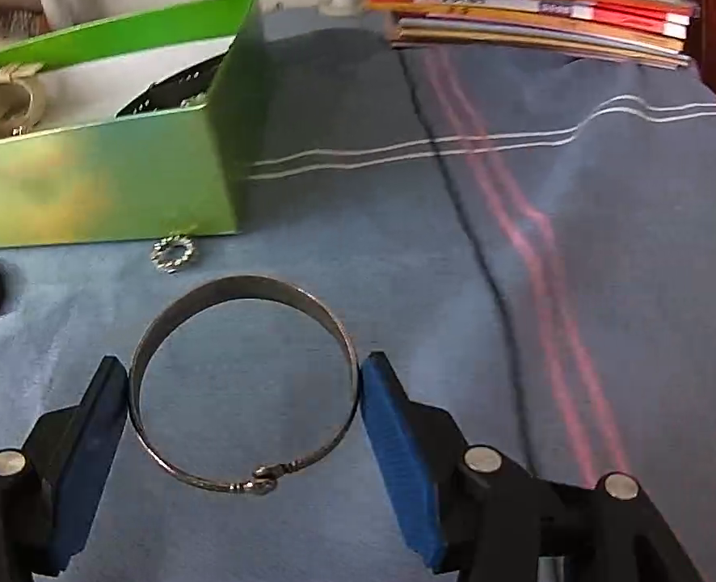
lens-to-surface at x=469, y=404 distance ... 6.8in.
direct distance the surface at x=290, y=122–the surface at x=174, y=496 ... 9.6in.
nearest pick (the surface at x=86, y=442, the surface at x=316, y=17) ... The surface at x=86, y=442.
